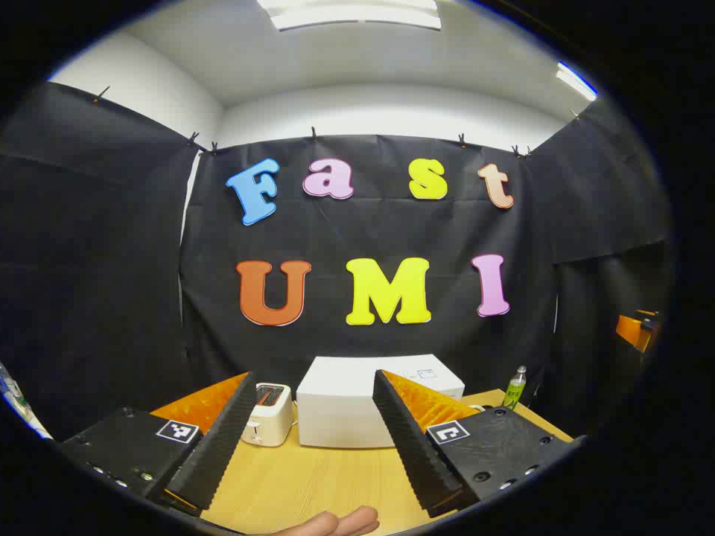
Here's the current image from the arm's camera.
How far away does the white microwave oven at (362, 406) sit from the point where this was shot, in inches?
17.6

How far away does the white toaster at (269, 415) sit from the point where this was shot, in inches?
17.0

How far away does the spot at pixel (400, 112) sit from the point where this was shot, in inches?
42.7

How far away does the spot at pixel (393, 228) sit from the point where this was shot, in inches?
37.0

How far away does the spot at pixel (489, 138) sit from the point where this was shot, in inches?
41.5

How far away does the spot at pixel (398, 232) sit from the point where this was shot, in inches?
36.9

